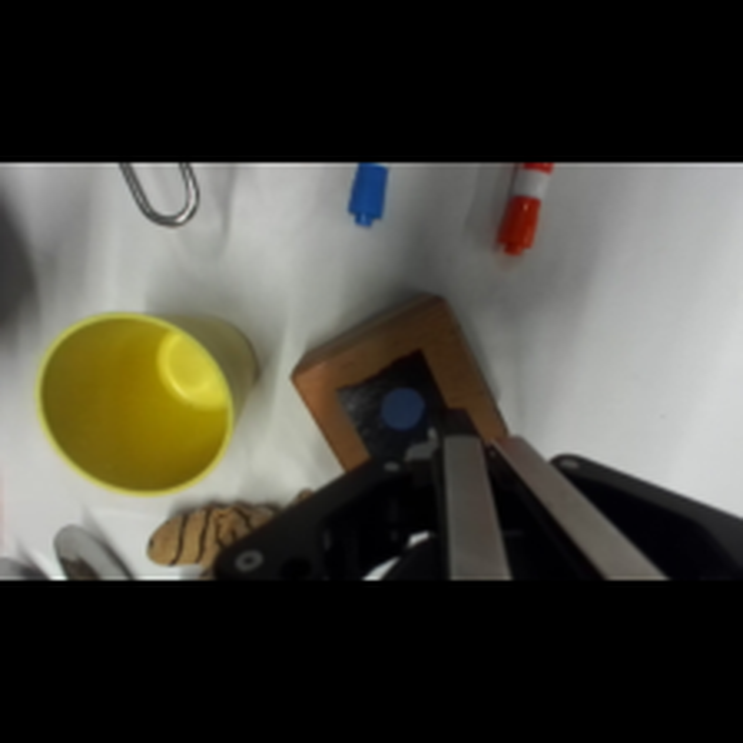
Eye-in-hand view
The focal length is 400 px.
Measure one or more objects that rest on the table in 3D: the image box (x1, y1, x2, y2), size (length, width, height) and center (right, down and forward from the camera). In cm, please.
yellow cup: [36, 315, 255, 498]; [8.0, 7.6, 7.8]; [-10.0, 0.6, 20.6] cm

